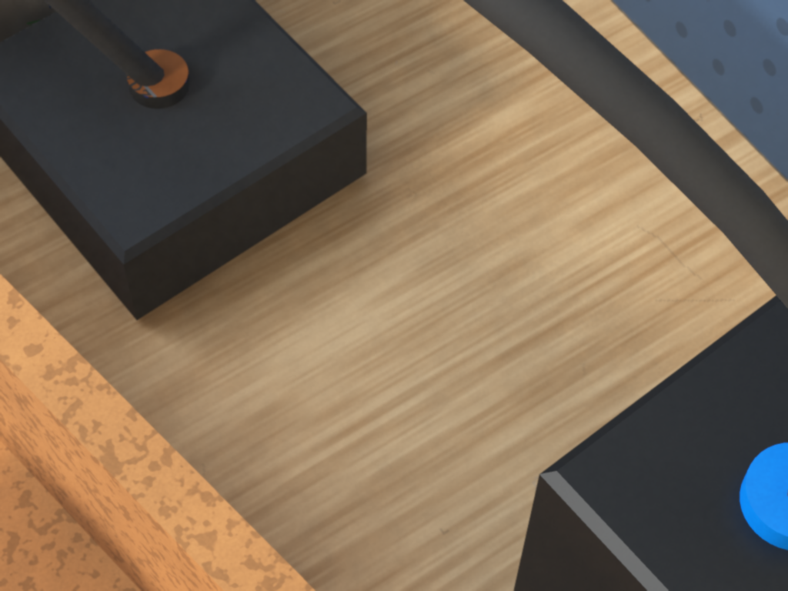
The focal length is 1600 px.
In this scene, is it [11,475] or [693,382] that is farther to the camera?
[11,475]

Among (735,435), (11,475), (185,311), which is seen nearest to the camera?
(735,435)

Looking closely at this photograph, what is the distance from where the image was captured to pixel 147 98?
16.81 inches

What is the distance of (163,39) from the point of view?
1.453ft

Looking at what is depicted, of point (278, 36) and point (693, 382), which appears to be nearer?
point (693, 382)

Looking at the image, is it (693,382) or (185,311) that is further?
(185,311)

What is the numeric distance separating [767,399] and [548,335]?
149mm

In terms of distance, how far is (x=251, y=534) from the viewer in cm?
32.0

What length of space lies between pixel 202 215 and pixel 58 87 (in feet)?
0.189

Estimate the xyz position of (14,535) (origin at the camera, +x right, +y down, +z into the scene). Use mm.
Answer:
(-94, 60, 396)

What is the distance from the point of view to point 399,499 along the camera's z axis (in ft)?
1.334

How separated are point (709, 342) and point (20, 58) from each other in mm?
203

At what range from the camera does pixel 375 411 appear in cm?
42.0

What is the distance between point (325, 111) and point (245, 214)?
0.114 feet

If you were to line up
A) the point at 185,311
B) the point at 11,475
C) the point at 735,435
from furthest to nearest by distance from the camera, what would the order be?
the point at 185,311 → the point at 11,475 → the point at 735,435

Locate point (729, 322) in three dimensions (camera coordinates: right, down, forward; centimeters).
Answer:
(9.1, 0.7, 43.6)

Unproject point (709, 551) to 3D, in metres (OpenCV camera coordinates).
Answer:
(0.053, 0.043, 0.271)

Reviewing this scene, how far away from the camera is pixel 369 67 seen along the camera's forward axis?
48.0 centimetres

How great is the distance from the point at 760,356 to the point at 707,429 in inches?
0.73

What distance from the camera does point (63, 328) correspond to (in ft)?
1.414

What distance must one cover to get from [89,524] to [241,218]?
9.3 cm

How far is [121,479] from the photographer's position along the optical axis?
1.070ft

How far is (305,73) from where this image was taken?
0.437 meters
